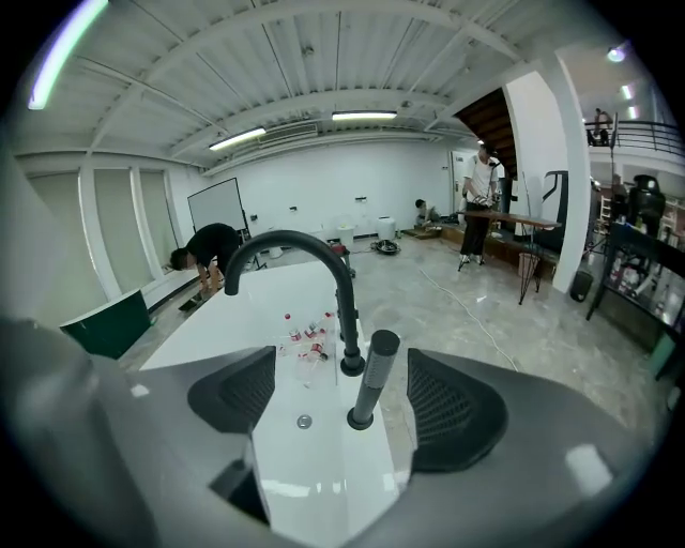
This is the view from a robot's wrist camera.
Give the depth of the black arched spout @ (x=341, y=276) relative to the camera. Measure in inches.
9.1
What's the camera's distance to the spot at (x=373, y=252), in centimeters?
318.8
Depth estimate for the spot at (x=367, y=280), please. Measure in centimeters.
204.5
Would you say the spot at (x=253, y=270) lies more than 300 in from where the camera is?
Nope
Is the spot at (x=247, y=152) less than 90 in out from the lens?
Nope
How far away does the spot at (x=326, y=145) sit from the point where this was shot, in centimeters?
362.1
